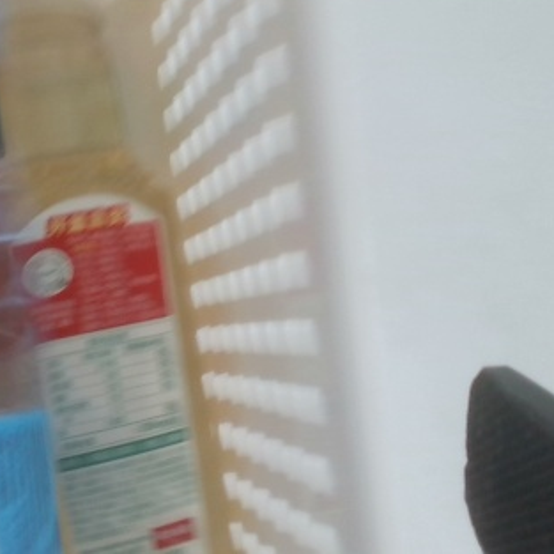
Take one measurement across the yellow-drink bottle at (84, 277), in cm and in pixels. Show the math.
Actual size ≈ 4.4 cm
Opposite edges: (24, 288), (176, 262)
Size in pixels = √((176 − 24)² + (288 − 262)²) = 154 px
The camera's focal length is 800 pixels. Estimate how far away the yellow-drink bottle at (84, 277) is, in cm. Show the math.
Depth = focal length × actual size / size in pixels = 800 × 4.4 / 154 = 22.9 cm
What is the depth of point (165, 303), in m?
0.227
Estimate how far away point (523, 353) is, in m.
0.319
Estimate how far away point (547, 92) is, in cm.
33.5
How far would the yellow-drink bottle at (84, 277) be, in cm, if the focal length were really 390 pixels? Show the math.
Depth = focal length × actual size / size in pixels = 390 × 4.4 / 154 = 11.1 cm
